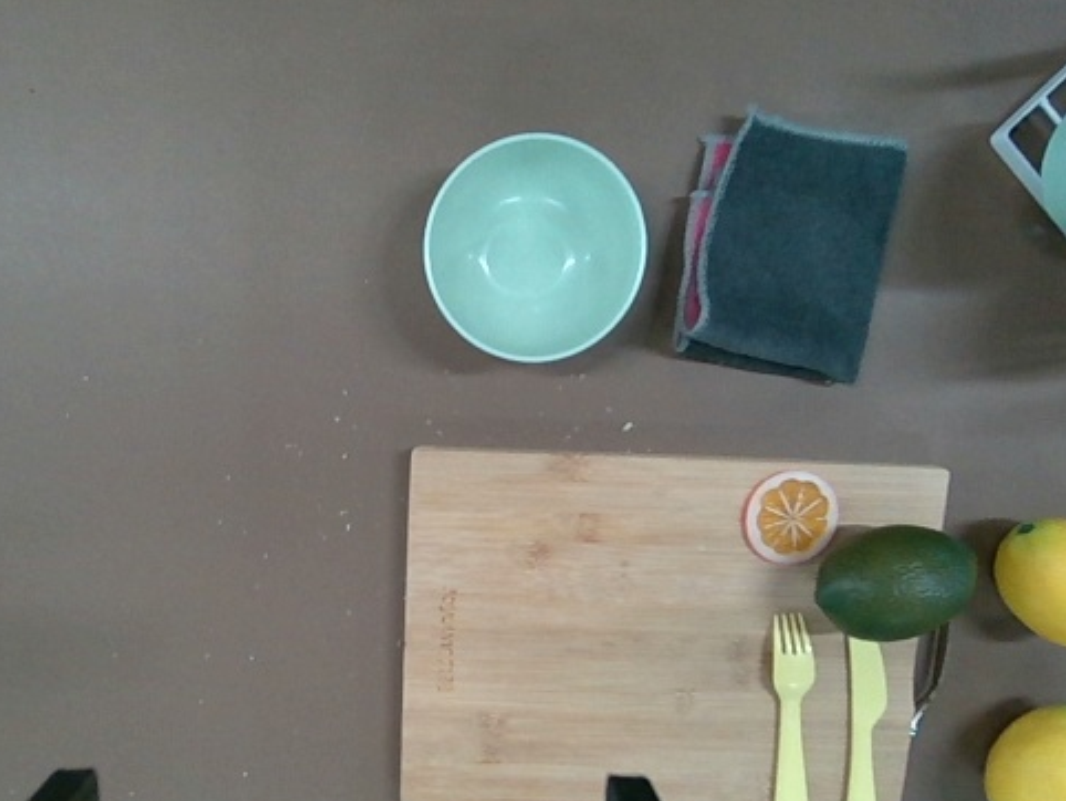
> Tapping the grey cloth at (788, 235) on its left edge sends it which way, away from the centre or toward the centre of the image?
Away from the centre
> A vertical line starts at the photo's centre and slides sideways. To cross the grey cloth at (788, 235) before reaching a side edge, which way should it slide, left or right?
Right
